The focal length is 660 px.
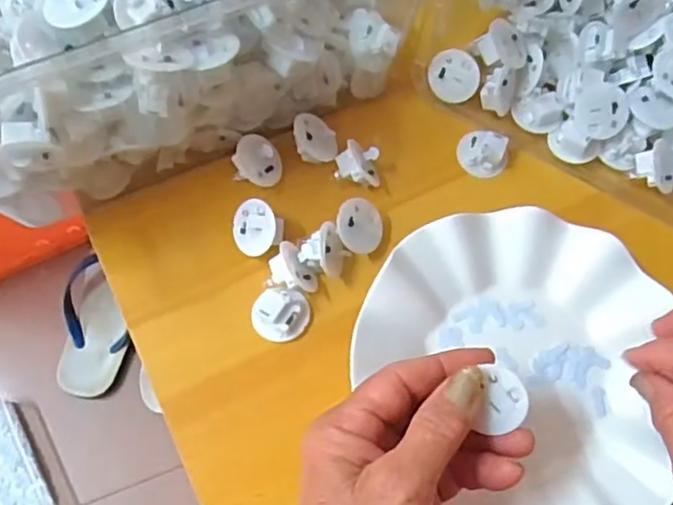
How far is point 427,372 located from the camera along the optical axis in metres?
0.29

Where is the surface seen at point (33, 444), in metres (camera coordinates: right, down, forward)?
(-0.380, 0.242, 0.826)

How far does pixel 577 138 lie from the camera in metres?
0.40

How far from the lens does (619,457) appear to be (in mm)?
341

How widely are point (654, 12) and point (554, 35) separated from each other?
60 millimetres

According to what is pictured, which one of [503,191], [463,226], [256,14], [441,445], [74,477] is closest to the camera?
[441,445]

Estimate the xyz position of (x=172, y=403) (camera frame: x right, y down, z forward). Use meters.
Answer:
(-0.090, 0.083, 0.360)

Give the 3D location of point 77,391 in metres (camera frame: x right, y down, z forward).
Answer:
(-0.332, 0.179, 0.845)

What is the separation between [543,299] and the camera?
38.1 centimetres

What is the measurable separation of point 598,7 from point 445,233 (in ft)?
0.61

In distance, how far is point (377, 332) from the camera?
358mm

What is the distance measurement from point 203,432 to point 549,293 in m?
0.21

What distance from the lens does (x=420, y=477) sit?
254 millimetres

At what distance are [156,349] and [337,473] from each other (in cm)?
15.2

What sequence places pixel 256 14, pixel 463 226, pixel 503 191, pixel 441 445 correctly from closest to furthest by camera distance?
pixel 441 445
pixel 256 14
pixel 463 226
pixel 503 191

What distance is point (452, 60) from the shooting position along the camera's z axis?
1.362 feet

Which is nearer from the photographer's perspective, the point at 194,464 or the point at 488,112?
the point at 194,464

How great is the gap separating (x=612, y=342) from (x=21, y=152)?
0.33 meters

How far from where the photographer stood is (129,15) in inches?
12.41

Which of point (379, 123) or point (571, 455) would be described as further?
point (379, 123)

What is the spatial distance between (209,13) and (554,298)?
0.802 ft

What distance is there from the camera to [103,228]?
40.5 centimetres

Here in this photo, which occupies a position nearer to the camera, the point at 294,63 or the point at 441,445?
the point at 441,445
